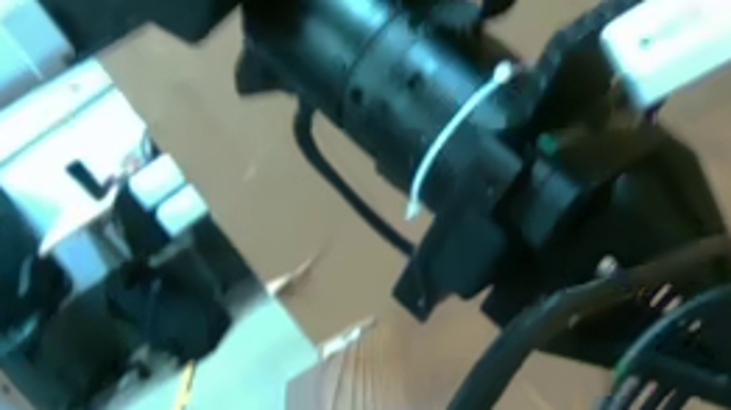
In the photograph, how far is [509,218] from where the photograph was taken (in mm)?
240

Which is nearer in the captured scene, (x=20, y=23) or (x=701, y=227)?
(x=701, y=227)

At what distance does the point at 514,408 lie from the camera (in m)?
0.746

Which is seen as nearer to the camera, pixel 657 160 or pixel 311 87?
pixel 657 160

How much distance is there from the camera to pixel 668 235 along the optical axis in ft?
0.799

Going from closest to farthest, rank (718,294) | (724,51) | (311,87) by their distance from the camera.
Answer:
(724,51) < (718,294) < (311,87)

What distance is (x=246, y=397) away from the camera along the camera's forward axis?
3463 millimetres

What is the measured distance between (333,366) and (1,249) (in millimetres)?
2944

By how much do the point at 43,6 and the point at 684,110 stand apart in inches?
34.51

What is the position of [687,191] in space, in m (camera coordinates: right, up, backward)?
(0.093, 0.004, -0.256)

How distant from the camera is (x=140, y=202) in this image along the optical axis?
1.537 meters

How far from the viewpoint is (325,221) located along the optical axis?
1031mm

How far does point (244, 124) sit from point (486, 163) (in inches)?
30.59

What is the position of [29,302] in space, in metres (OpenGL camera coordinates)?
(-1.303, -0.387, -3.606)

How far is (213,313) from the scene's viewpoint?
3724mm

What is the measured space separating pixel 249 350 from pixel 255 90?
3.601 m

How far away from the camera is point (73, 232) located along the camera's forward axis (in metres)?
3.695

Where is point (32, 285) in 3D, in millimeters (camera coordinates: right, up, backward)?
(-1301, -324, -3634)

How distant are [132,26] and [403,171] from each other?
95 mm

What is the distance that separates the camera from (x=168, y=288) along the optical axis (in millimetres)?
3686

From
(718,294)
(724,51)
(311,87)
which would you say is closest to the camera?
(724,51)

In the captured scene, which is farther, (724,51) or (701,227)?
(701,227)

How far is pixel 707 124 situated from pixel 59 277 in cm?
320.4
